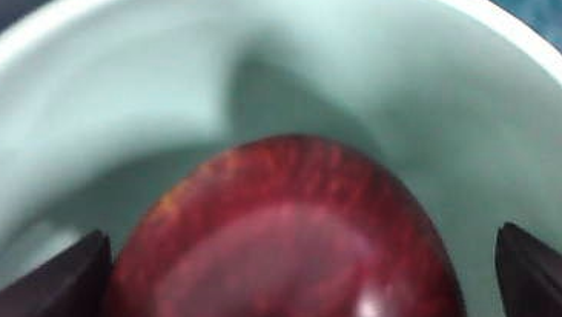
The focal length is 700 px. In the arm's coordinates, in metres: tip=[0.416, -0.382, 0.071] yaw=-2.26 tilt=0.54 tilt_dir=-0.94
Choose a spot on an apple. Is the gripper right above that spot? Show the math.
Apple: pixel (283, 310)
Where the gripper would land: (312, 247)
Offset right in the image ≈ -0.008 m
Offset up in the image ≈ -0.006 m
Image right, in the arm's axes = (cos(yaw), sin(yaw)) = (cos(-2.26), sin(-2.26)) = (-0.636, -0.772)
Image up, in the arm's axes = (-sin(yaw), cos(yaw)) = (0.772, -0.636)
Move = offset right × image right + offset up × image up = -0.008 × (-0.636, -0.772) + (-0.006) × (0.772, -0.636) = (0.000, 0.010) m
Goal = tip + move = (0.416, -0.382) + (0.000, 0.010) = (0.416, -0.372) m
Length of the move = √(0.000² + 0.010²) = 0.010 m
Lined up (within 0.02 m)? 0.010 < 0.02, so yes
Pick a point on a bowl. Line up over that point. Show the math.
Bowl: pixel (177, 59)
Where the gripper would land: (312, 247)
Offset right in the image ≈ -0.025 m
Offset up in the image ≈ 0.035 m
Image right, in the arm's axes = (cos(yaw), sin(yaw)) = (cos(-2.26), sin(-2.26)) = (-0.636, -0.772)
Image up, in the arm's axes = (-sin(yaw), cos(yaw)) = (0.772, -0.636)
Move = offset right × image right + offset up × image up = -0.025 × (-0.636, -0.772) + 0.035 × (0.772, -0.636) = (0.043, -0.003) m
Goal = tip + move = (0.416, -0.382) + (0.043, -0.003) = (0.459, -0.385) m
Length of the move = √(0.043² + (-0.003)²) = 0.043 m
Lined up before moving (within 0.02 m)? 0.043 ≥ 0.02, so no
